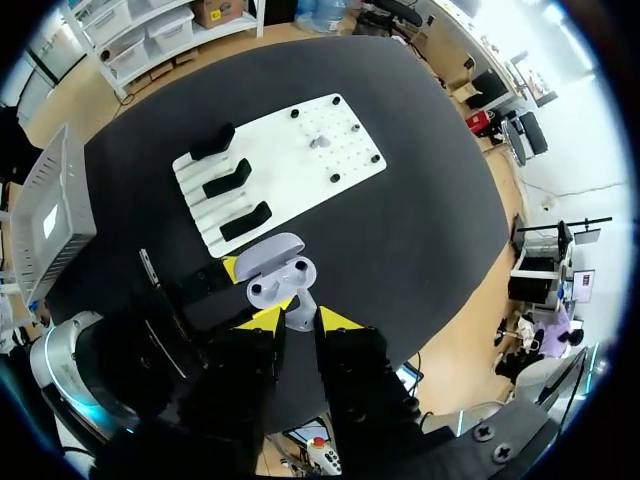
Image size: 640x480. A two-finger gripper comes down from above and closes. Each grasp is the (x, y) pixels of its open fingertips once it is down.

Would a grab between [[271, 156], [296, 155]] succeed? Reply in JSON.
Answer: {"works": false, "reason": "misses"}

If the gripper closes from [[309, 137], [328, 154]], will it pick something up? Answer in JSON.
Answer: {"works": true}

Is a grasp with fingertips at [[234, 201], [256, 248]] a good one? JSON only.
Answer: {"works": true}

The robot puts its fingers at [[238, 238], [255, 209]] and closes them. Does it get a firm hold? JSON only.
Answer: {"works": false, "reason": "too_narrow"}

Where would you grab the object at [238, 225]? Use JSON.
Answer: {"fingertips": [[238, 209], [254, 238]]}

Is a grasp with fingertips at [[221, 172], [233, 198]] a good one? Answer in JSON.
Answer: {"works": true}

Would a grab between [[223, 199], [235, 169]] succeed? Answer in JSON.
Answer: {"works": false, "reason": "finger_hits_object"}

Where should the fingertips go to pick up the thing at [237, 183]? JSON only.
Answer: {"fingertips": [[222, 171], [236, 197]]}

